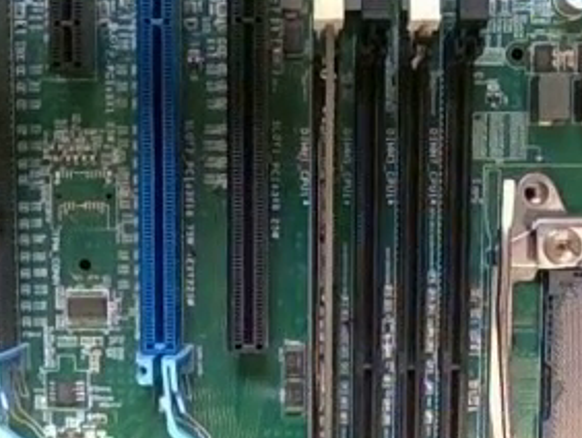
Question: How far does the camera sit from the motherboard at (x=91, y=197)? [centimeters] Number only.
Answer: 19.4

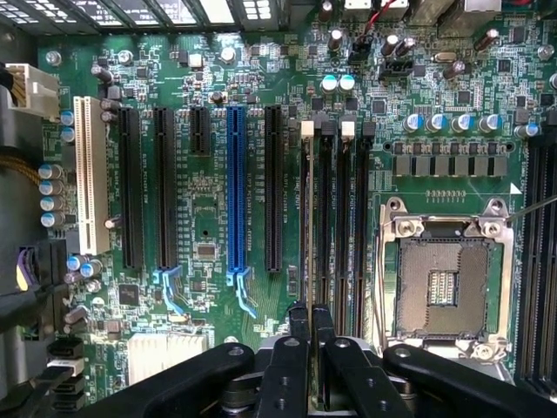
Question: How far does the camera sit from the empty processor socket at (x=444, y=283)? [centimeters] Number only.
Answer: 19.2

